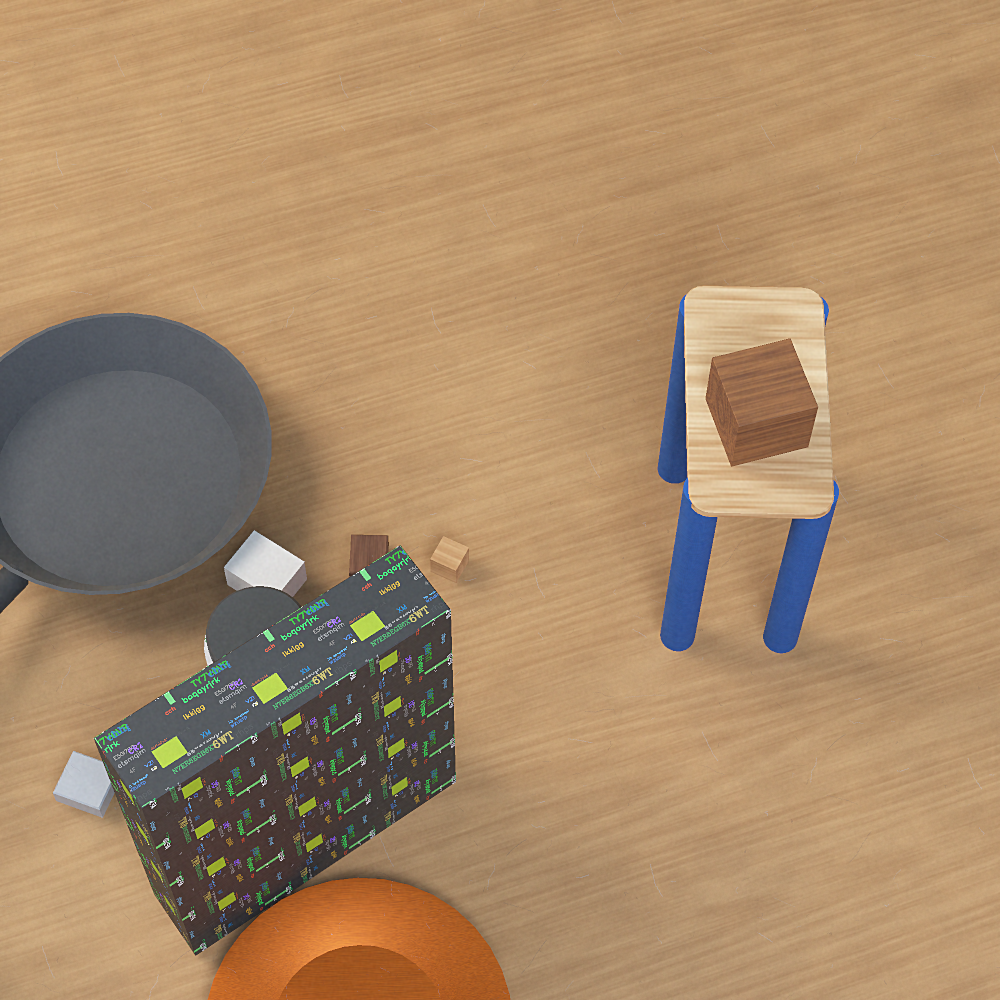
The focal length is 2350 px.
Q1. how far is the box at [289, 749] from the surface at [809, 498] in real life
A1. 0.4 m

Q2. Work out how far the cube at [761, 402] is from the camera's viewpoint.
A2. 1.5 m

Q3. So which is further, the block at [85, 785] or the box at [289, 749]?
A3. the block

